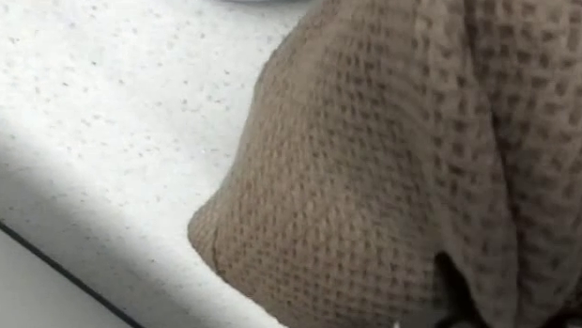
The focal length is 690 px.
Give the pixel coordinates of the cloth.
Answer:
(342,178)

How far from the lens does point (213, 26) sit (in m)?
0.31

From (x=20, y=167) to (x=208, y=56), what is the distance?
14.9 cm

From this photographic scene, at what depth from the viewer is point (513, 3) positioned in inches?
4.38

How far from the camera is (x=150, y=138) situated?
1.182 ft

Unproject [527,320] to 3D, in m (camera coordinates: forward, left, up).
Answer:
(0.126, -0.045, -0.030)

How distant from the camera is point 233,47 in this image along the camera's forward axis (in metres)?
0.31

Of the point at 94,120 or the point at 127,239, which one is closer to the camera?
the point at 94,120

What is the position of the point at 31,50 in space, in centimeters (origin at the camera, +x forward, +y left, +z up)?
(34.7, 12.2, 5.3)

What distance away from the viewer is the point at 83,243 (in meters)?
0.43

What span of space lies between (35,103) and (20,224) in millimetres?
100

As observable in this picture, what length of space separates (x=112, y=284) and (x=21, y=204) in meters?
0.07

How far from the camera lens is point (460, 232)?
123 mm

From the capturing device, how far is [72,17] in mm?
328

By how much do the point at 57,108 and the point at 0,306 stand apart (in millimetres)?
133

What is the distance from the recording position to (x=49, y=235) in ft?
1.42

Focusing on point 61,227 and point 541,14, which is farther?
point 61,227

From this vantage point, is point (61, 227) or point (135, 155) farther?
point (61, 227)
